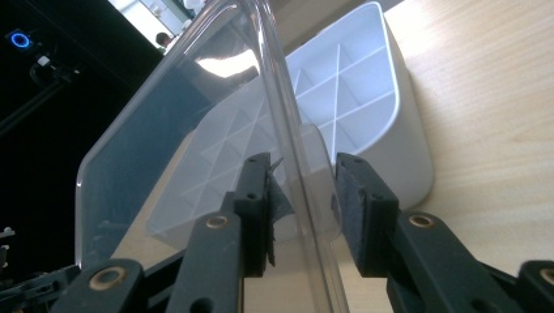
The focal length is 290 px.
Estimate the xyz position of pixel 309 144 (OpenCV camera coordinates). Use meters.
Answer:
(0.012, -0.004, 0.102)

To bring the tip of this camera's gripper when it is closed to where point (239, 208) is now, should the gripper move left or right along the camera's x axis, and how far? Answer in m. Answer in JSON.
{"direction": "left", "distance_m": 0.018}

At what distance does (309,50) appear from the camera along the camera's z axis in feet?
1.227

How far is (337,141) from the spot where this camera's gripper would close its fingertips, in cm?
14.4

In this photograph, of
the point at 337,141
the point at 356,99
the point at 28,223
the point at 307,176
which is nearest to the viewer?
the point at 307,176

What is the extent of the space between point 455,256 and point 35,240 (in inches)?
64.76

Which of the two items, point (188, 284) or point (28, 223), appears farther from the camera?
point (28, 223)

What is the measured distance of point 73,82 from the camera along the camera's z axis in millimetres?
1355

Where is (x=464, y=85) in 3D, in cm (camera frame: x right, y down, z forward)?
(17.2, -6.5, 25.8)

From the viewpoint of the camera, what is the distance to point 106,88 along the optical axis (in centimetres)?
145.3

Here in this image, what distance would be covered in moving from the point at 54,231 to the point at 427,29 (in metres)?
1.599

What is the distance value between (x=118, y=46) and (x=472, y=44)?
1.565m

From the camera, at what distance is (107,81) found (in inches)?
57.20

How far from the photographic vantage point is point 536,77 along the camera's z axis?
218 millimetres

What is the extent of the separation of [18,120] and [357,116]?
153.3 centimetres

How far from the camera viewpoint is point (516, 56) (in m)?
0.241

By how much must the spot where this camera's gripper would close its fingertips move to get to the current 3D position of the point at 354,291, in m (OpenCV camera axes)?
(0.047, 0.091, 0.091)

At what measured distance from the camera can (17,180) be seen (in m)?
1.205

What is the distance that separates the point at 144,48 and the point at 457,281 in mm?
1636

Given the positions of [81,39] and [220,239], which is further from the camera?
[81,39]

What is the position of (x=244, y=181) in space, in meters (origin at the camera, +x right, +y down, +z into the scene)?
(-0.009, 0.008, 0.084)

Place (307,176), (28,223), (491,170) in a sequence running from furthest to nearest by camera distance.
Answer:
1. (28,223)
2. (491,170)
3. (307,176)

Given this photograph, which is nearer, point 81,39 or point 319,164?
point 319,164

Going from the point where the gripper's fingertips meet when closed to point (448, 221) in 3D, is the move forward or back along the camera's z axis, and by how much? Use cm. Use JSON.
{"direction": "forward", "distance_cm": 8.0}

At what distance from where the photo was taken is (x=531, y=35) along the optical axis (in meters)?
0.245

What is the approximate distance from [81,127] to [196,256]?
1.645 metres

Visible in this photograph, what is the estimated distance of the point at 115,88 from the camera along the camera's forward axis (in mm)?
1478
